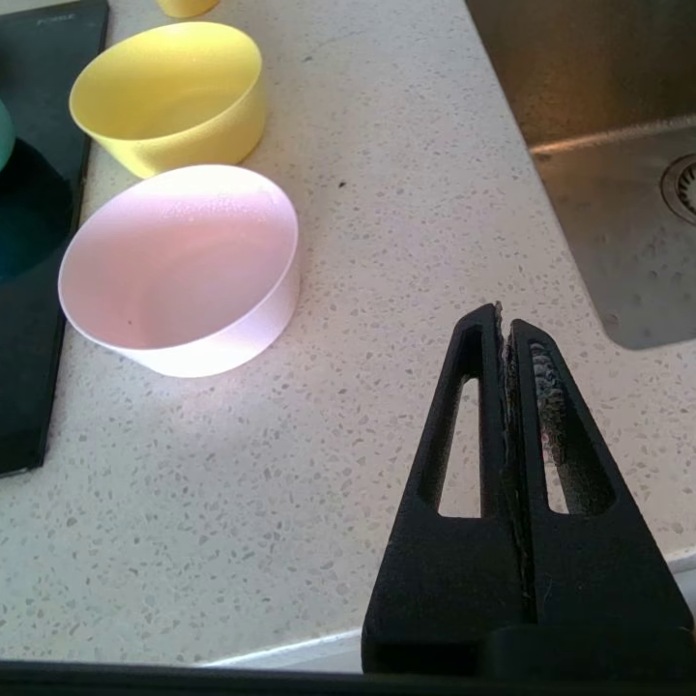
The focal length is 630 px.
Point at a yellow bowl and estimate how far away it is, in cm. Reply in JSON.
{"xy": [167, 95], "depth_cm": 45.0}
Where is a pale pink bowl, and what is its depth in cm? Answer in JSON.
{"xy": [180, 264], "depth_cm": 37.7}
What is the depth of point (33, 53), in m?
0.50
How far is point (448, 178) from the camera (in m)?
0.41
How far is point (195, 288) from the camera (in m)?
0.37
